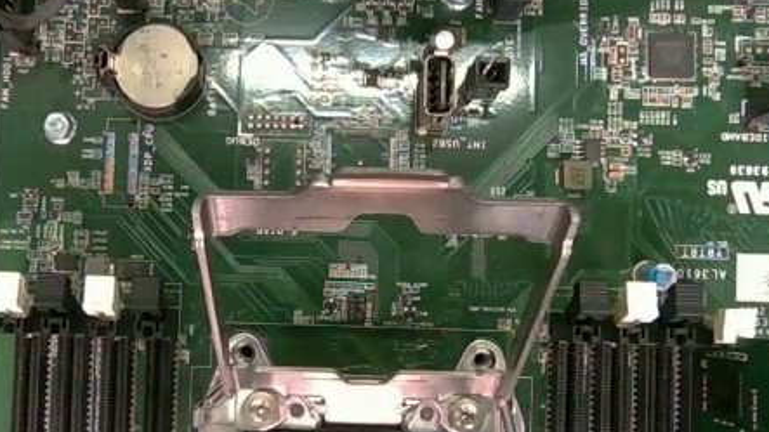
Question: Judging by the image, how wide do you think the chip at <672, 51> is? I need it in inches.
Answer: 0.4 inches

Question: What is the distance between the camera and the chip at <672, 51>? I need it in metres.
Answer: 0.164 metres

